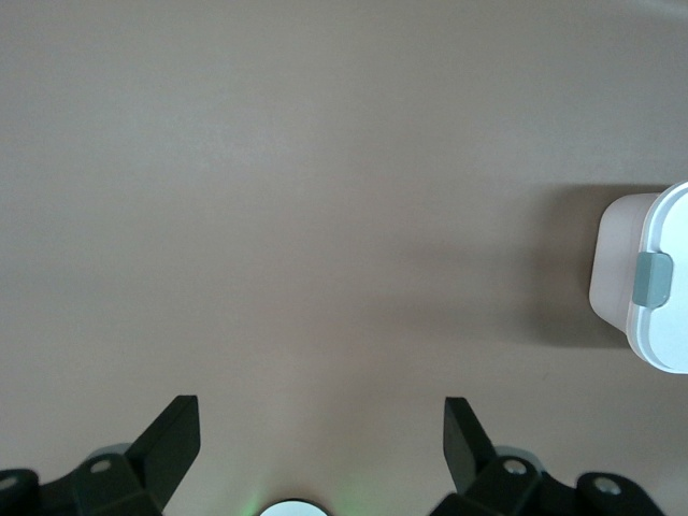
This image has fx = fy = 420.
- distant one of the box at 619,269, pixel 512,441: pixel 512,441
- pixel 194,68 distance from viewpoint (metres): 0.587
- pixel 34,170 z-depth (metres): 0.609
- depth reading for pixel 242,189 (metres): 0.618
